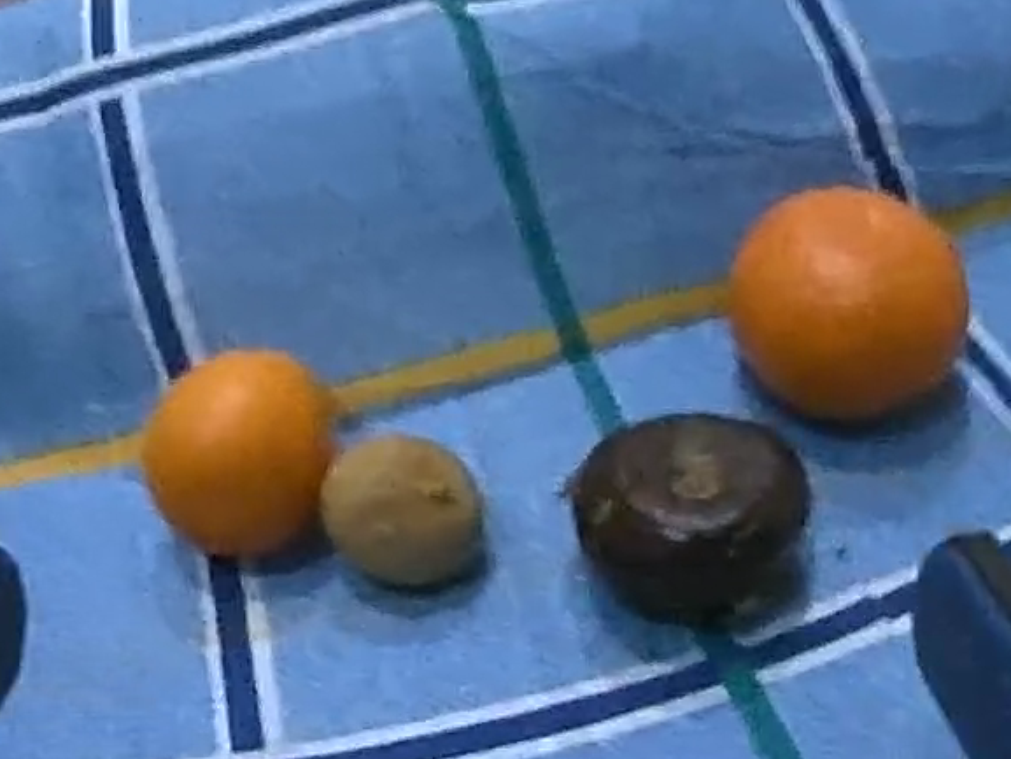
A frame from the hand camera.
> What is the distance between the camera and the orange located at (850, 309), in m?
0.179 meters
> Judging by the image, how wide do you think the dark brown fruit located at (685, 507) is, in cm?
3.7 centimeters
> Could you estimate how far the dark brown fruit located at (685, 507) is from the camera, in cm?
15.9 centimeters
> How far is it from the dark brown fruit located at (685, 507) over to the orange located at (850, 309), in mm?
49 millimeters
